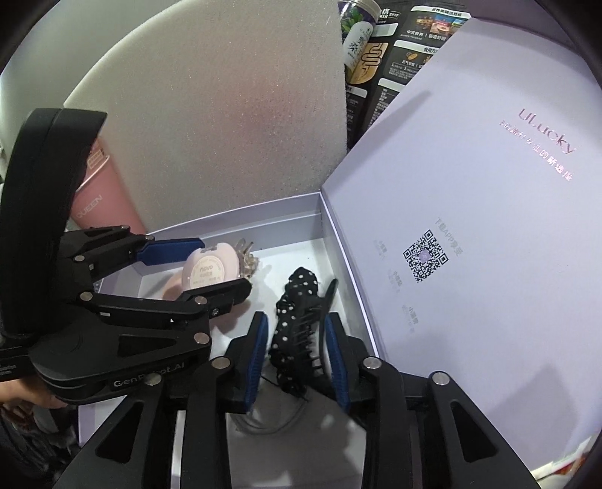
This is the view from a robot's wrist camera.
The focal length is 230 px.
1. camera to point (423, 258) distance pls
9.5 centimeters
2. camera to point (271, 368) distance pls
15.4 centimeters
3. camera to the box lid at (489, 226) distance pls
6.8 centimeters
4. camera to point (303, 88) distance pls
12.7 centimeters
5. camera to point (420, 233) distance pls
9.9 centimeters
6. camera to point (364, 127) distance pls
19.8 centimeters
